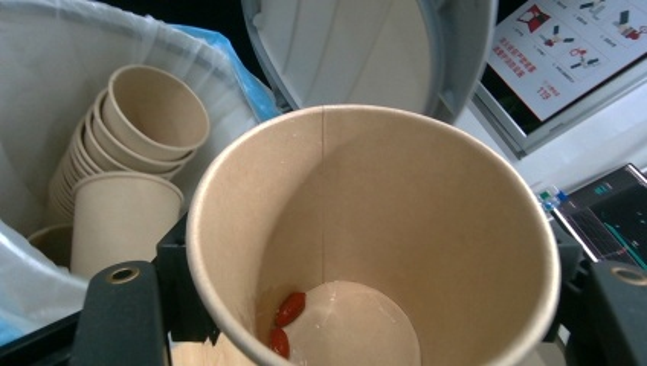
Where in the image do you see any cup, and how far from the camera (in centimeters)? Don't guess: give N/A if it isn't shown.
[365, 252], 14.5cm
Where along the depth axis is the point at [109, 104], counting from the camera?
21.4cm
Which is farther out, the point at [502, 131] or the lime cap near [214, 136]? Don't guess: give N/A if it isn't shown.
N/A
